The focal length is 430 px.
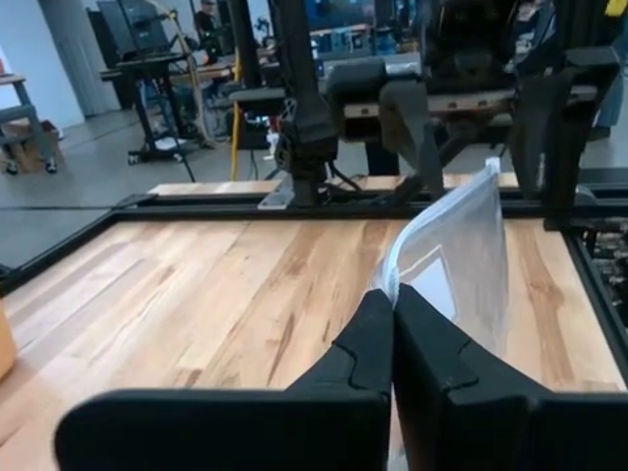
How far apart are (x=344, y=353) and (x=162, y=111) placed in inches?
196.09

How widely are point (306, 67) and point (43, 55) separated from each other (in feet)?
19.538

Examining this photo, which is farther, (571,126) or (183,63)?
(183,63)

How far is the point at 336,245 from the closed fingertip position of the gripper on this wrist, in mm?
492

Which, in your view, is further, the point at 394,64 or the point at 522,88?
the point at 394,64

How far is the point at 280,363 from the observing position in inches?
16.11

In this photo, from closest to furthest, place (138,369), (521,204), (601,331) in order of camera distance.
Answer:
(601,331)
(138,369)
(521,204)

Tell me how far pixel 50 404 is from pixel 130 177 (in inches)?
169.97

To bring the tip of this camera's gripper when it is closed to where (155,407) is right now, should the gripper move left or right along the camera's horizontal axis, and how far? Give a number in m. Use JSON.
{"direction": "left", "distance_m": 0.033}

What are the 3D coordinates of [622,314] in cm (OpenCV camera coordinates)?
(45.6, 11.7, 58.5)

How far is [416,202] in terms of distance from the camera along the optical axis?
0.644m

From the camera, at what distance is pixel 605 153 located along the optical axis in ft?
9.112

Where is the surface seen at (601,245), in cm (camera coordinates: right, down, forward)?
(39.9, 1.4, 55.4)

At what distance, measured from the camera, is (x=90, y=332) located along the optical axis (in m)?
0.503

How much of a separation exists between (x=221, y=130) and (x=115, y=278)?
4423mm

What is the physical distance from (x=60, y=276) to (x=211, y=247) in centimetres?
21.7

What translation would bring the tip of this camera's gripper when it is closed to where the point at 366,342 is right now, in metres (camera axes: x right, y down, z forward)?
(-0.010, -0.001, -0.034)

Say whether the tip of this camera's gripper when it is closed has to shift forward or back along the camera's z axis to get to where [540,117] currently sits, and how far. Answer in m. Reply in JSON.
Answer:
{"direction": "forward", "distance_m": 0.151}

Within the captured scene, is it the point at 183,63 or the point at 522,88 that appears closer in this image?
the point at 522,88

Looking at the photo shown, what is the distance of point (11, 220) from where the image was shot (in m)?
3.653

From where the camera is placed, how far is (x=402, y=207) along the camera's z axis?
0.637m

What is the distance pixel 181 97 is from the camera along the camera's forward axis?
15.319ft

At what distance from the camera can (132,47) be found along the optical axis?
3976 millimetres

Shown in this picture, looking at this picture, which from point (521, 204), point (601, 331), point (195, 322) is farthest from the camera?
point (521, 204)

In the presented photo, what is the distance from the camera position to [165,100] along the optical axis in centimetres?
457.3

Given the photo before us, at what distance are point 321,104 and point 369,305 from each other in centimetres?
55.6

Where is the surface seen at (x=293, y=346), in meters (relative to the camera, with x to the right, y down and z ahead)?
(-0.019, 0.111, 0.427)
